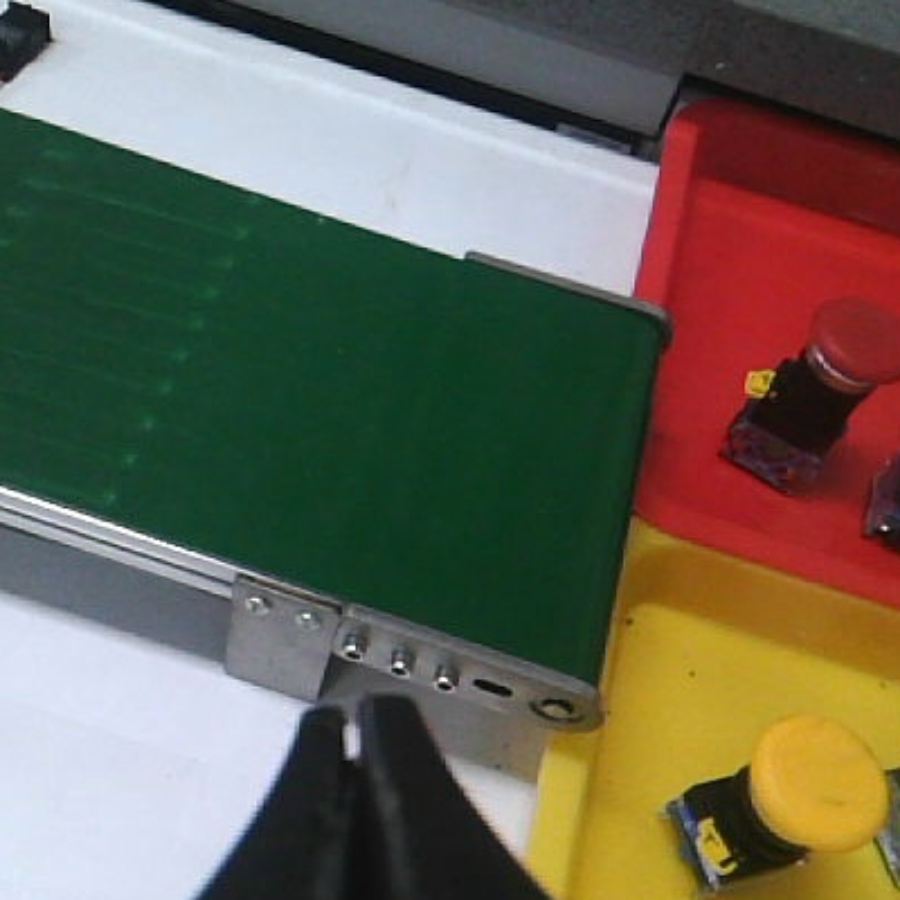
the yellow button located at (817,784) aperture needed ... 4 centimeters
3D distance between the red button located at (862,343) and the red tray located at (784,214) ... 17 centimeters
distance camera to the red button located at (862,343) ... 39 centimeters
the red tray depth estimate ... 54 centimeters
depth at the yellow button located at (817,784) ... 30 centimeters
